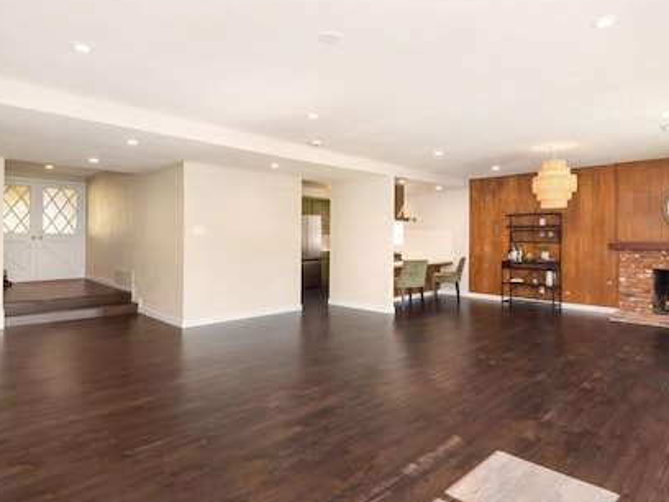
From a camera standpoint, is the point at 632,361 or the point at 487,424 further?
the point at 632,361

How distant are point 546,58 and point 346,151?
355cm

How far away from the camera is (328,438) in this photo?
2807 millimetres

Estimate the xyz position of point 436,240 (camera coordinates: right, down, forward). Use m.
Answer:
(2.29, -0.24, 9.76)

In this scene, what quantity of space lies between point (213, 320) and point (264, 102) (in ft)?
11.9

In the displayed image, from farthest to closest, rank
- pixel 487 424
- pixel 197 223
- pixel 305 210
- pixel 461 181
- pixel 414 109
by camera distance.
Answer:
1. pixel 305 210
2. pixel 461 181
3. pixel 197 223
4. pixel 414 109
5. pixel 487 424

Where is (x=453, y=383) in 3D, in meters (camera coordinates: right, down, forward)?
(1.03, 1.13, 3.80)

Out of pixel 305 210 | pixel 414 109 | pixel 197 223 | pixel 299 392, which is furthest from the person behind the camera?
pixel 305 210

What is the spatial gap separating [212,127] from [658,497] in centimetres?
484

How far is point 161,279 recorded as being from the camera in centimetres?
690

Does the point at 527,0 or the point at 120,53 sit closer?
the point at 527,0

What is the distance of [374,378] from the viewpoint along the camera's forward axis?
3.97 m

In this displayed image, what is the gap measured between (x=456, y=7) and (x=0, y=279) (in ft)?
22.0

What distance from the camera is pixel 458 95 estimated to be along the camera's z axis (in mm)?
3865

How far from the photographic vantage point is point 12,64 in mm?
3344

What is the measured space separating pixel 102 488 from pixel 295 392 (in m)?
1.56

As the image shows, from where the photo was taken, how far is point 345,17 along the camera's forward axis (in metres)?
2.53

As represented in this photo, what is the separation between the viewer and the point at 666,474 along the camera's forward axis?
2.30 m

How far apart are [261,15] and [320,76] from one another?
3.12 feet

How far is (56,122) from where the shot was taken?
13.9 feet

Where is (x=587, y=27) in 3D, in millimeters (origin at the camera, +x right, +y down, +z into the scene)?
(1524, -1344, 2573)

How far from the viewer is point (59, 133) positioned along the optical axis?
4.72m

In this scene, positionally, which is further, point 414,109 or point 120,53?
point 414,109
